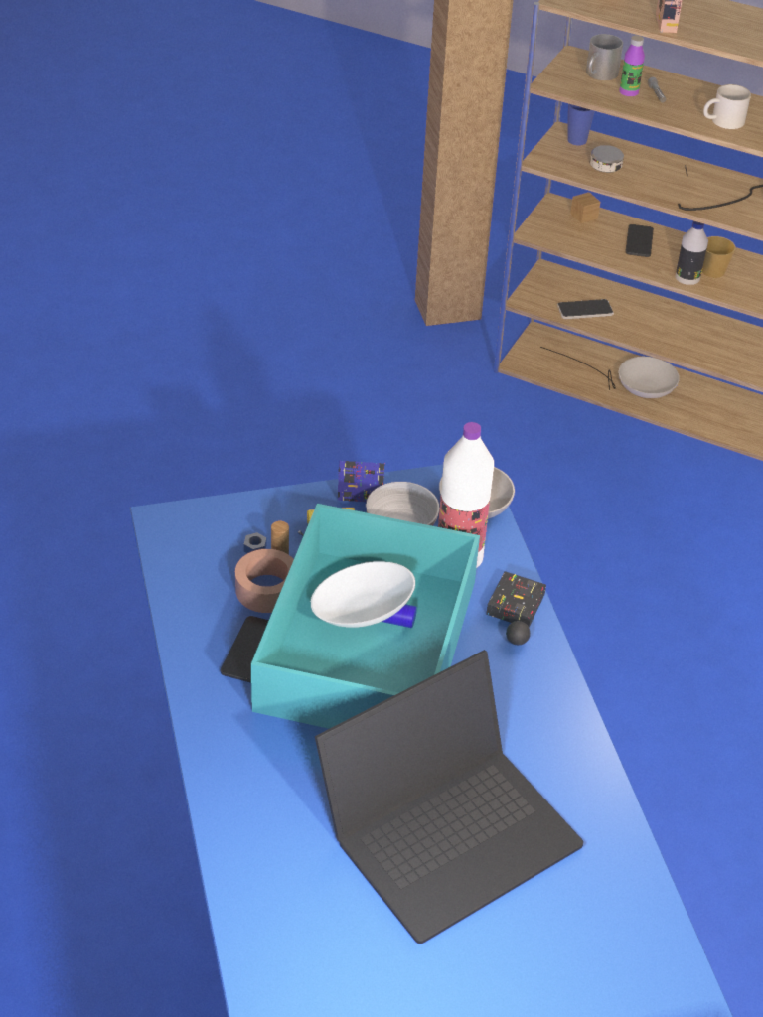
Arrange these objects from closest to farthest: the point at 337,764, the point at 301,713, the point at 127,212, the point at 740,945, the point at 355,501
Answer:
the point at 337,764, the point at 301,713, the point at 355,501, the point at 740,945, the point at 127,212

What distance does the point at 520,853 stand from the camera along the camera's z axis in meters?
2.510

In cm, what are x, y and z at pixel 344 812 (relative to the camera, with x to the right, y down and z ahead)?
(-5.8, 47.1, 250.0)

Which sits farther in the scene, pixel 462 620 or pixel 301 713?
pixel 462 620

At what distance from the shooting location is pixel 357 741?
8.107 ft

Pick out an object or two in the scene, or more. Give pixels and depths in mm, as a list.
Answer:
- bowl [363,594]: 2875 mm

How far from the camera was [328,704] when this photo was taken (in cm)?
264.9

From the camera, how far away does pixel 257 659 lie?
103.82 inches

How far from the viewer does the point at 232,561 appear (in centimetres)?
296.7

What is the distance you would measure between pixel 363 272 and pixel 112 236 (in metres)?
0.804

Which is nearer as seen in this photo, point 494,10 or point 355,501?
point 355,501

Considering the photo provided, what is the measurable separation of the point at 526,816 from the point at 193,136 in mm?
3574

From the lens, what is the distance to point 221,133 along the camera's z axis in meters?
5.563

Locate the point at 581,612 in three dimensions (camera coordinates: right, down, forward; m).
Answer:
(0.493, 0.256, 3.977)

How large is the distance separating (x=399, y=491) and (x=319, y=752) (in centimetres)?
75.7

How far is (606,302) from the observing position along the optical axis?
451.1 centimetres

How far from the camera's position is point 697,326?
175.59 inches

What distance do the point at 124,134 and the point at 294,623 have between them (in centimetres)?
314.6
